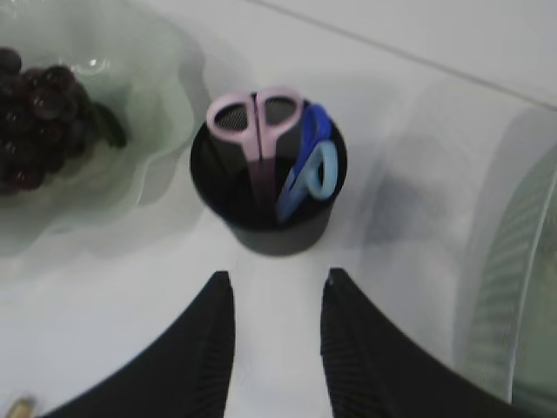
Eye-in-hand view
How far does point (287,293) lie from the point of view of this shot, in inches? 11.9 inches
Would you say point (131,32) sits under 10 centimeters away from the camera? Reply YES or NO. NO
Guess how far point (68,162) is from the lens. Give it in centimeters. 33.2 centimeters
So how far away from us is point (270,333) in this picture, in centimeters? 29.4 centimeters
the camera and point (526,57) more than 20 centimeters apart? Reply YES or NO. YES
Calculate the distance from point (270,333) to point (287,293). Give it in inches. 1.2 inches
